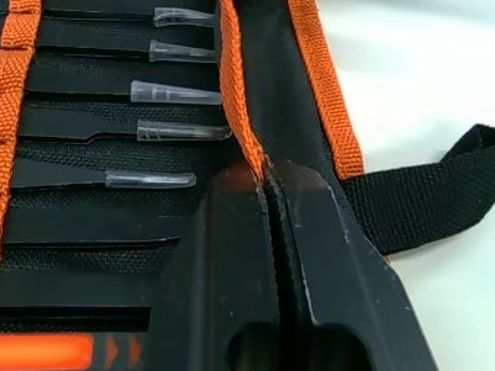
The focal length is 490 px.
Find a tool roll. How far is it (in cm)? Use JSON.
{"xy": [35, 99], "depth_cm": 13.1}
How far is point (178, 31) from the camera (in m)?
0.15
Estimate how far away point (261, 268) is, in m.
0.06
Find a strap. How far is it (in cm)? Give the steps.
Position in the image: (416, 206)
Edge pixels: (430, 164), (459, 232)
Size in pixels = sqrt((459 - 430)**2 + (232 - 164)**2) = 74 px
Real size ~ 1.9 cm
Distance from the camera = focal length * real size / size in pixels = 490 * 1.9 / 74 = 12.6 cm
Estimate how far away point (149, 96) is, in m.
0.13
